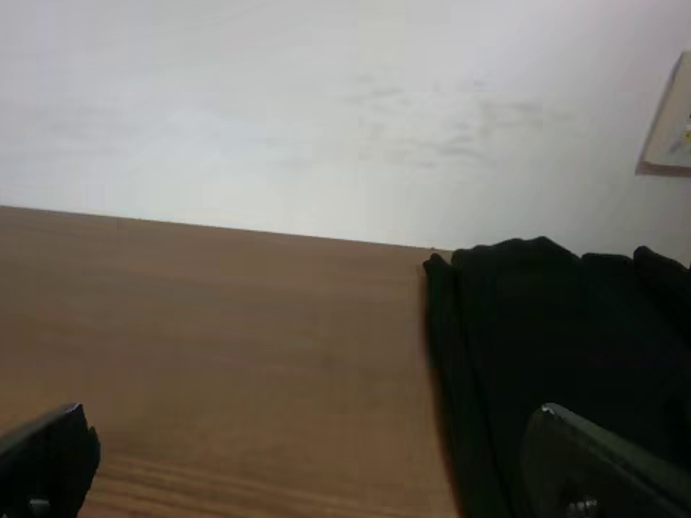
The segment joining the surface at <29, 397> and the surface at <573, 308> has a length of 49 cm.
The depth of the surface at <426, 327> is 47 cm.
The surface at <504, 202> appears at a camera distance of 61 cm.
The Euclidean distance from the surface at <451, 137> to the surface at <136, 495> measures 49 cm.
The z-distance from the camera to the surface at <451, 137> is 58 cm.
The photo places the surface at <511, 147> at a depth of 58 cm.
